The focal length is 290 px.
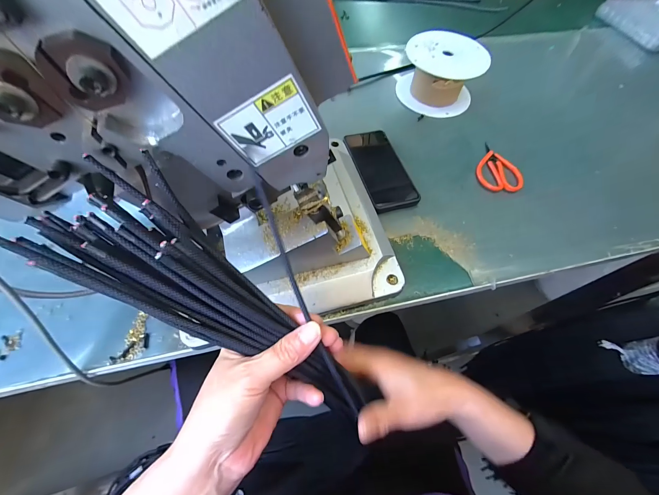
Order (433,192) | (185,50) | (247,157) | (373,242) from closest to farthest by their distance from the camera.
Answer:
(185,50), (247,157), (373,242), (433,192)

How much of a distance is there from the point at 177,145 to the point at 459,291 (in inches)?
14.01

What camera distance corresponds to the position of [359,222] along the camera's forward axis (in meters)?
0.388

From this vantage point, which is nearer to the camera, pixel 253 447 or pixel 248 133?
pixel 248 133

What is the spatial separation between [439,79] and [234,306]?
0.546m

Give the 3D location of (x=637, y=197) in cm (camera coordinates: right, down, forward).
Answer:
(85.7, -13.9, 79.9)

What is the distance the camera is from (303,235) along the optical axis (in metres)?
0.291

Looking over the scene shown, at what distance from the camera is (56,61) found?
0.390 feet

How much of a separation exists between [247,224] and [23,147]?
0.186 meters

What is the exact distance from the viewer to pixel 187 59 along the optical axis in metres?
0.127

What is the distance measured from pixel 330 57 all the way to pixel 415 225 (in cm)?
30.3

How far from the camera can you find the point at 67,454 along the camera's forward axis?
104.7cm

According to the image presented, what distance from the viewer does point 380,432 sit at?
22.6cm

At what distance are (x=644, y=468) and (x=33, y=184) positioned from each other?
0.831m

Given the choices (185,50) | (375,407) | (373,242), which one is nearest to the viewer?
(185,50)

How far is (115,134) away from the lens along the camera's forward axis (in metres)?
0.148

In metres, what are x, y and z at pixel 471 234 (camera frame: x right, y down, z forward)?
(0.210, -0.019, 0.424)

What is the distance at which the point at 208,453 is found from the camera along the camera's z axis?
17.1 cm

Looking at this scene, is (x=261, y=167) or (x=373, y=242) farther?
(x=373, y=242)

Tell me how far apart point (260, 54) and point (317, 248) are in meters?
0.194

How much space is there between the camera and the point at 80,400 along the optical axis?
110.5cm

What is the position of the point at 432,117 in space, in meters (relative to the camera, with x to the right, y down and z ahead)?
(0.201, -0.254, 0.561)
